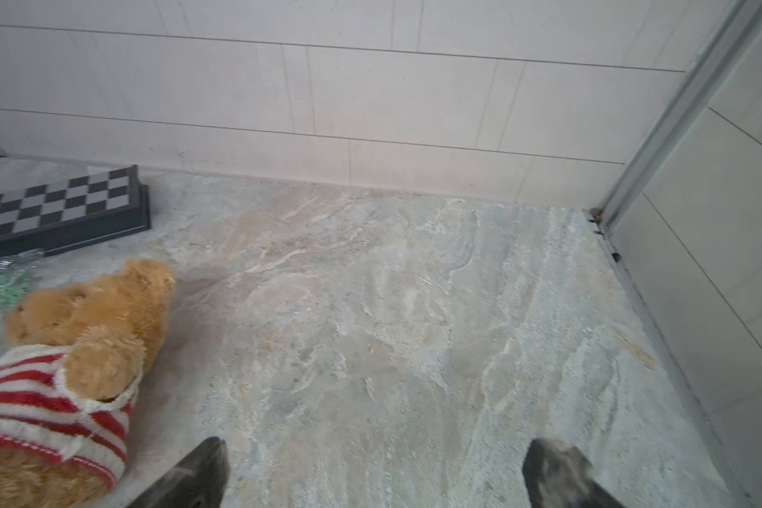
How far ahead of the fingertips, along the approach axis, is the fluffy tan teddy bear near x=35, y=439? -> 8.2 centimetres
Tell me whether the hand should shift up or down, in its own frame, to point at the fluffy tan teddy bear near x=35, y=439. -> down
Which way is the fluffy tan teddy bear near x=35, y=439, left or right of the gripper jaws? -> left
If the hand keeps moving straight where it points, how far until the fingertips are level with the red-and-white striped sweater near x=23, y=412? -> 9.2 centimetres
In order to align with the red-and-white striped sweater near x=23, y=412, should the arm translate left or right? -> left
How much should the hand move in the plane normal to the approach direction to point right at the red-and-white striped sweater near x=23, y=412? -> 23.5 centimetres left and 8.3 centimetres down
